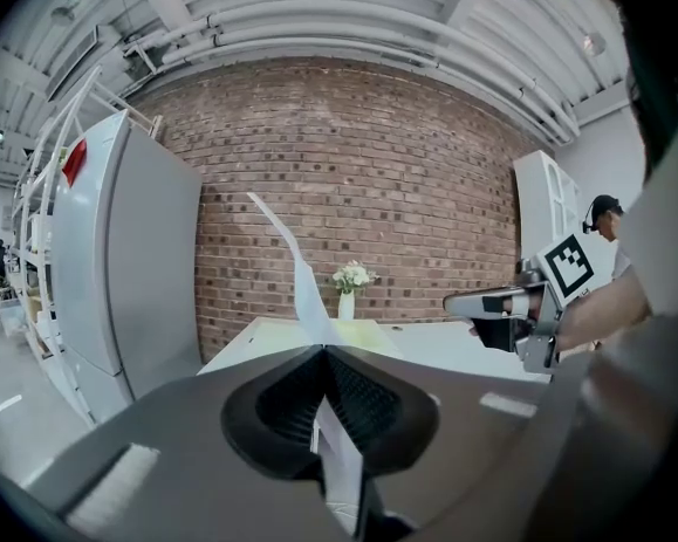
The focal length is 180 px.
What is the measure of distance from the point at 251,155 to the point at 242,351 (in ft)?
3.246

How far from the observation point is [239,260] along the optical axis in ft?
2.808

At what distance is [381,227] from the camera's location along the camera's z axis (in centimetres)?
91.8

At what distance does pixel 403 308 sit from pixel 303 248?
0.644 m

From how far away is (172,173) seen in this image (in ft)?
1.651

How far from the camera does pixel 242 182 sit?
818mm

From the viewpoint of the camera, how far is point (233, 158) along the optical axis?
2.612 ft

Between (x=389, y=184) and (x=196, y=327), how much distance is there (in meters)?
1.351

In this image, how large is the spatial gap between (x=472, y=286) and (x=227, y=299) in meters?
1.495

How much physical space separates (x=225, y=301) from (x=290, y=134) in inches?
40.17

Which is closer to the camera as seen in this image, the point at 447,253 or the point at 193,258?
the point at 193,258

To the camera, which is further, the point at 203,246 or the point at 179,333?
the point at 203,246

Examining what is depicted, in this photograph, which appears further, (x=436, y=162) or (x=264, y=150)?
(x=436, y=162)

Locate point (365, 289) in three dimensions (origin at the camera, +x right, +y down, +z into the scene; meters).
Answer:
(0.144, 0.101, 0.940)

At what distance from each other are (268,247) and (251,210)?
22.7 cm

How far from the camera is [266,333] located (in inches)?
28.62

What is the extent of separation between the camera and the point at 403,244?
0.940 m

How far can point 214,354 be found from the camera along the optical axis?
88.3 cm

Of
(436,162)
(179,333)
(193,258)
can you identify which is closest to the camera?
(179,333)

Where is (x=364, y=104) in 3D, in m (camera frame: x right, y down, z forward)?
(0.177, -1.035, 0.842)

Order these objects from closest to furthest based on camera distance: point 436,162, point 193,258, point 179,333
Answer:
point 179,333
point 193,258
point 436,162

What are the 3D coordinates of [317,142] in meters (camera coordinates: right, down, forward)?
(-0.110, -0.718, 0.839)

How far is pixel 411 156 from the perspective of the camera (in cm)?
90.1
